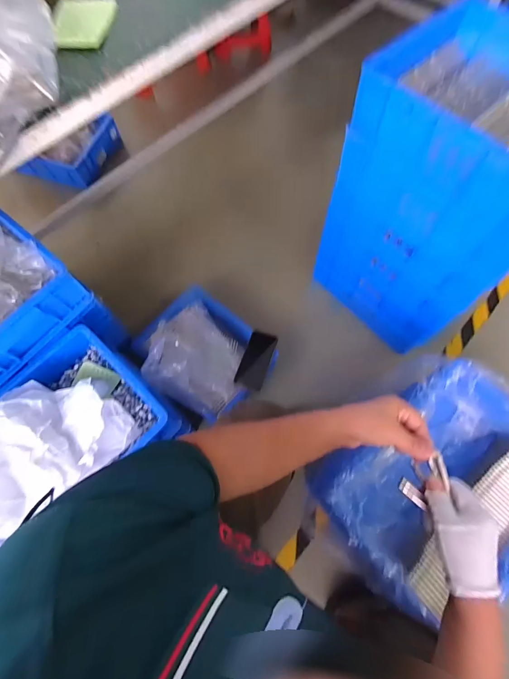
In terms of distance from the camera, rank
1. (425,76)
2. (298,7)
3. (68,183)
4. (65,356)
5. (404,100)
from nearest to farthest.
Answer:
(404,100), (425,76), (65,356), (68,183), (298,7)

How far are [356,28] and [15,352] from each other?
1.850m

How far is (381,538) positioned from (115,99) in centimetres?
81.8

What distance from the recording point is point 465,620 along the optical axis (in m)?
0.339

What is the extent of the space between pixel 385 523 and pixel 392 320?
51.0cm

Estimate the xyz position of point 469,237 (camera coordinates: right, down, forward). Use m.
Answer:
(0.399, -0.190, 0.594)

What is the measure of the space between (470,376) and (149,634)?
2.266 ft

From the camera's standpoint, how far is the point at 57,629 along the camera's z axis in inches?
5.48

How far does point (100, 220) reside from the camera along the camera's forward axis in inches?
46.50

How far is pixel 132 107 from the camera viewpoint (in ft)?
4.193

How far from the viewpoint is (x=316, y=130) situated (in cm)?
168.3

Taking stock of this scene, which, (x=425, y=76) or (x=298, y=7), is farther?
(x=298, y=7)

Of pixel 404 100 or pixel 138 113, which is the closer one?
pixel 404 100

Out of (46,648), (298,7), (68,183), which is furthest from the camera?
(298,7)

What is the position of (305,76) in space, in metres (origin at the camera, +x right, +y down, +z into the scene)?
(0.246, -1.258, 1.534)

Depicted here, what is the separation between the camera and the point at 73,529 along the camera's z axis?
17.0cm

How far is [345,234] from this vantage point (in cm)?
82.4

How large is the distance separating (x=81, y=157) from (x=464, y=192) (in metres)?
1.249

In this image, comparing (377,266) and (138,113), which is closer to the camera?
(377,266)

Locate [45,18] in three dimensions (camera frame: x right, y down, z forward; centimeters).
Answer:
(-19.8, -30.4, 30.3)

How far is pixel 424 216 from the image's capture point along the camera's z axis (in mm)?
616

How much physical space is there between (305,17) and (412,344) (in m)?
1.622

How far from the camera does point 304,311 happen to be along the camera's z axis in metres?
1.050
